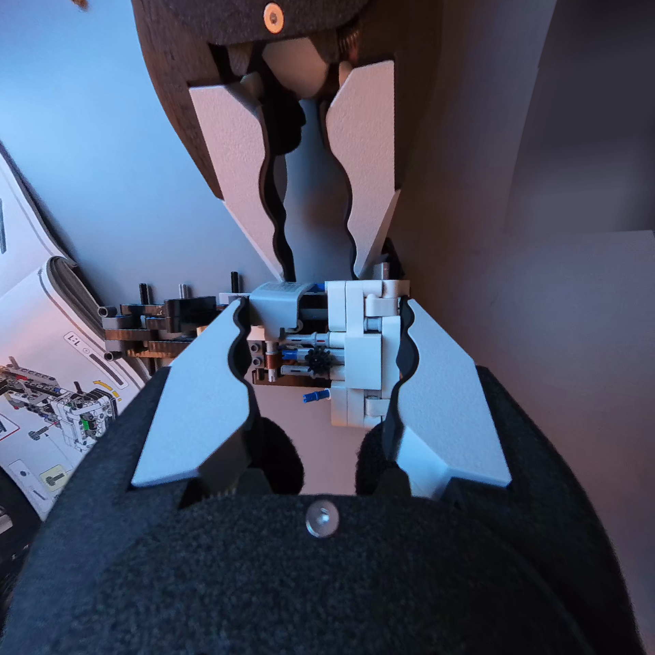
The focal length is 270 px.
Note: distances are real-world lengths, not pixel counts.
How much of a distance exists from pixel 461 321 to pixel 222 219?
0.17m

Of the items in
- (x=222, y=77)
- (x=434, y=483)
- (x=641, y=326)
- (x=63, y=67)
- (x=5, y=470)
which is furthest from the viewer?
(x=5, y=470)

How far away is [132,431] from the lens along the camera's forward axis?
6.9cm

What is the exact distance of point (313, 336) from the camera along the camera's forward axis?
0.13 meters

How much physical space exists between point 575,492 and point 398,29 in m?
0.13

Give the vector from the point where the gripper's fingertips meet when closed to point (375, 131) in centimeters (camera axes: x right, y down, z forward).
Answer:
(1.8, -5.8, -5.1)

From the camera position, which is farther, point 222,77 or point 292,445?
point 292,445

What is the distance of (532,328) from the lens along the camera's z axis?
173 millimetres

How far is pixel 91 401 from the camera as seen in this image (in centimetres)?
22.3

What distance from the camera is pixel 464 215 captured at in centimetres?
16.9

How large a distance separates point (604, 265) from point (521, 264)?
45 millimetres

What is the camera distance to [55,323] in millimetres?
197

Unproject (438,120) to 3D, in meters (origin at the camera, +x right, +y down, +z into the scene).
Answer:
(0.066, -0.122, 0.162)

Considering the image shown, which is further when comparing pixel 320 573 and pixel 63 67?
pixel 63 67

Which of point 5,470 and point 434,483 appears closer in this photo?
point 434,483

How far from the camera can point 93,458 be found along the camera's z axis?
63 millimetres

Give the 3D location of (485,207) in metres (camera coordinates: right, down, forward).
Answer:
(0.095, -0.073, 0.166)

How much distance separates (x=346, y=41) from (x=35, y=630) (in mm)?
153

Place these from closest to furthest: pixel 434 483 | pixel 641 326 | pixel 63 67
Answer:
pixel 434 483 < pixel 641 326 < pixel 63 67

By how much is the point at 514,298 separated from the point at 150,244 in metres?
0.25

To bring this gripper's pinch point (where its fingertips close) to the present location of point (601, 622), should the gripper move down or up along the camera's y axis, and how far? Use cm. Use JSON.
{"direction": "down", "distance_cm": 5.9}

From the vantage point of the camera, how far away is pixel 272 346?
0.459 feet

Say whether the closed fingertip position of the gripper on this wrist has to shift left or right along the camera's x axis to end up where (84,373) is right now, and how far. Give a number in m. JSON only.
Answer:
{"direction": "left", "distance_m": 0.189}

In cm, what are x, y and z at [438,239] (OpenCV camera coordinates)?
(7.0, -5.5, 17.3)

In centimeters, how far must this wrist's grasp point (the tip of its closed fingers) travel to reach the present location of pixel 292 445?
12.2

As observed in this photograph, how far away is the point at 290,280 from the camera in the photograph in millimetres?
158
